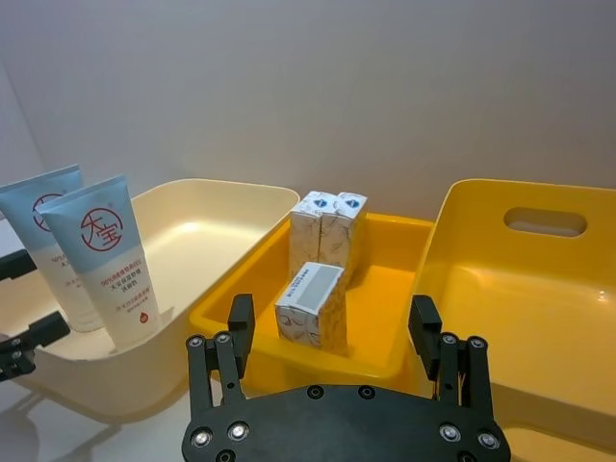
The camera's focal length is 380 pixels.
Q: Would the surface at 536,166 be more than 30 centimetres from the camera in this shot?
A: Yes
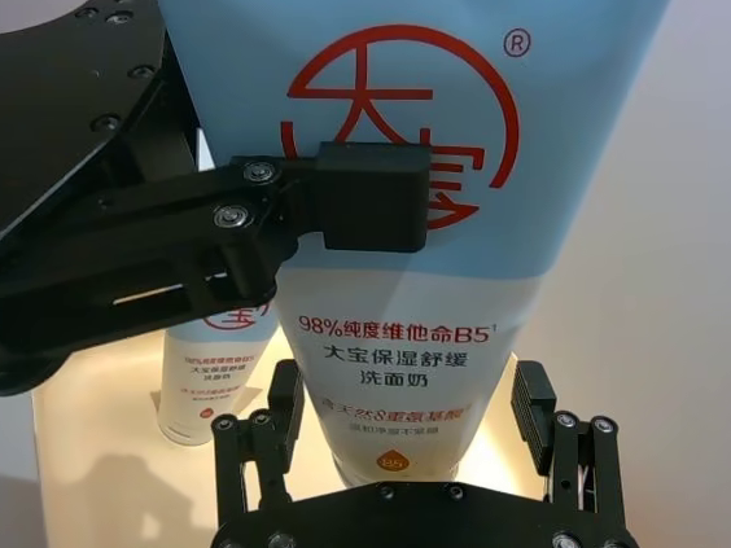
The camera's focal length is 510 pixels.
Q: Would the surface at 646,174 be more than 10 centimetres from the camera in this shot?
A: Yes
